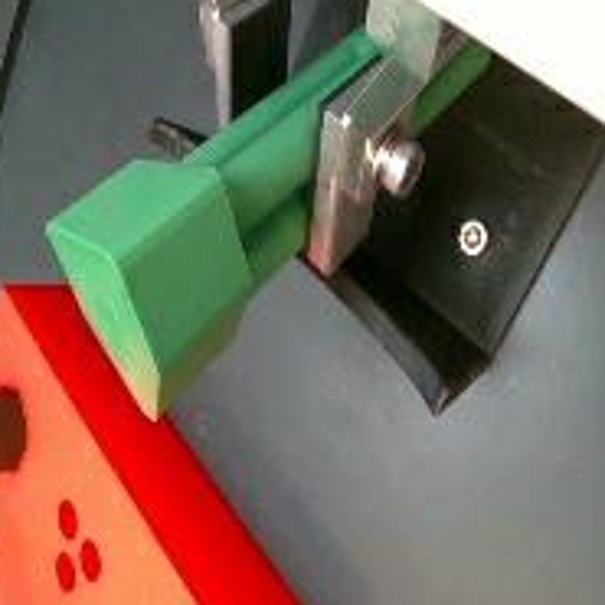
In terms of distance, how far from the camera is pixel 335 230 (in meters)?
0.134

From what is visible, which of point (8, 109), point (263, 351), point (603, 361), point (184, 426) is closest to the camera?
point (603, 361)

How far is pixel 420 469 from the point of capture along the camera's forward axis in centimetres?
21.2

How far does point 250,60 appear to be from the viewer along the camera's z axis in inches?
5.69

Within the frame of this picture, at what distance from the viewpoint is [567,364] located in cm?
18.8

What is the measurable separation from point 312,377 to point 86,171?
174 millimetres

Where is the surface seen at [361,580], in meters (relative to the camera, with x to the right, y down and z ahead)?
(0.025, 0.090, 0.225)

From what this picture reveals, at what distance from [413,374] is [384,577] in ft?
0.342

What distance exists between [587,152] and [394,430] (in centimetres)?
10.4

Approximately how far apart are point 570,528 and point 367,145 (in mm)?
137

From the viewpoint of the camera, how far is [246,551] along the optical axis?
0.792 feet

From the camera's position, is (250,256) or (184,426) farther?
(184,426)

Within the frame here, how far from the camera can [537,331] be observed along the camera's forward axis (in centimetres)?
19.2

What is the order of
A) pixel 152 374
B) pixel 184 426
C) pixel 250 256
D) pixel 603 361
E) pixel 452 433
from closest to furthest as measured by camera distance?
pixel 152 374
pixel 250 256
pixel 603 361
pixel 452 433
pixel 184 426

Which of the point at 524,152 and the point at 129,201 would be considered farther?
the point at 524,152

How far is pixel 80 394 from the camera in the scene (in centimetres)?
24.5

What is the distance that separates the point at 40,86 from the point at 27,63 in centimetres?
2.0

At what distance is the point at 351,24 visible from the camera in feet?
0.706

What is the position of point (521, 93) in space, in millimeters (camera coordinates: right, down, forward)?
(77, -55, 186)

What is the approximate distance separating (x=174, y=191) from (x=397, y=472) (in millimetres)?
150

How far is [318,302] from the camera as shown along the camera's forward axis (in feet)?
0.761

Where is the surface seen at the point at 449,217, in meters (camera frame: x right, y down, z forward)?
(0.055, -0.024, 0.198)
